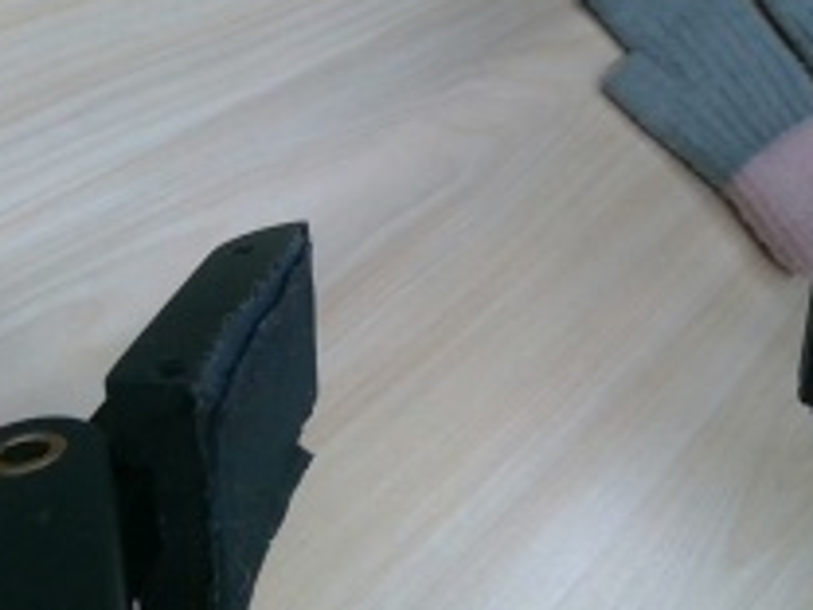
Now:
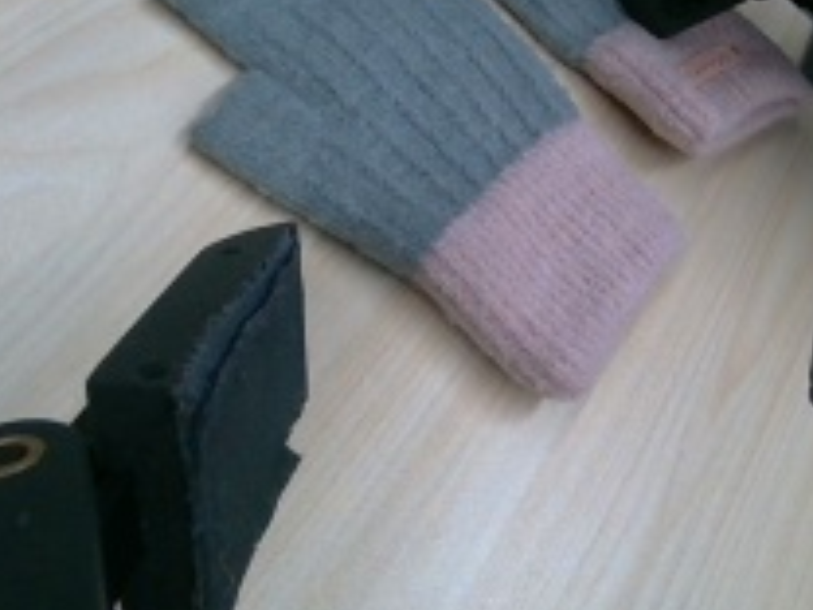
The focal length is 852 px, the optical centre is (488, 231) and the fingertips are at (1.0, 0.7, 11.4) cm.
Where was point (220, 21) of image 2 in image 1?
[619, 20]
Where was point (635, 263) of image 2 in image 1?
out of view
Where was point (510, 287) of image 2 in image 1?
[784, 202]
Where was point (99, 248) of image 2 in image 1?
[556, 138]
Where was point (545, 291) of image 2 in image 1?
[804, 209]
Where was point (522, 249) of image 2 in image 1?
[792, 183]
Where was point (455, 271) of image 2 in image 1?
[754, 187]
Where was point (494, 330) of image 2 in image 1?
[773, 225]
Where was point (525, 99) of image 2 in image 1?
[793, 95]
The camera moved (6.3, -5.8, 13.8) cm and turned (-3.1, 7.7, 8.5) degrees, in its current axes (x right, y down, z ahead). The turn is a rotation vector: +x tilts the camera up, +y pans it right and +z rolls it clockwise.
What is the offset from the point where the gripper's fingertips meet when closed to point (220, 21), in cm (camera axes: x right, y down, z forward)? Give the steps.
In image 1: (619, 20)
Lens distortion: small
Without the rotation = (619, 20) rotated by (3.1, -7.7, -8.5) degrees = (469, -36)
Disparity in x = 469 − 220 = 249 px
Pixels from centre = 469 − 488 = -19 px
Depth = (focal length × move right − pixels from centre × move ahead) / disparity = (852 × 6.3 − (-19) × 13.8) / 249 = (5367.6 − (-262.2)) / 249 = 5629.8 / 249 = 22.6 cm
Right of the camera = (x − centre x) × depth / focal length = (220 − 488) × 22.6 / 852 = -7.1 cm
Down from the camera = (y − centre y) × depth / focal length = (21 − 231) × 22.6 / 852 = -5.6 cm
From the fingertips = (right, down, depth) − fingertips = (-7.1, -5.6, 22.6) − (1.0, 0.7, 11.4) = (-8.1, -6.3, 11.2) cm
Would closing now pinch that exact spot? no
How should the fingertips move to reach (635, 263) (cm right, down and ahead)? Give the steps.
In image 1: out of view, so can't triangulate
Depth ≈ 23.7 cm
Right of the camera = (x − centre x) × depth / focal length = (635 − 488) × 23.7 / 852 = 4.1 cm
Down from the camera = (y − centre y) × depth / focal length = (263 − 231) × 23.7 / 852 = 0.9 cm
From the fingertips = (right, down, depth) − fingertips = (4.1, 0.9, 23.7) − (1.0, 0.7, 11.4) = (3.1, 0.2, 12.3) cm
Would closing now pinch that exact spot? no
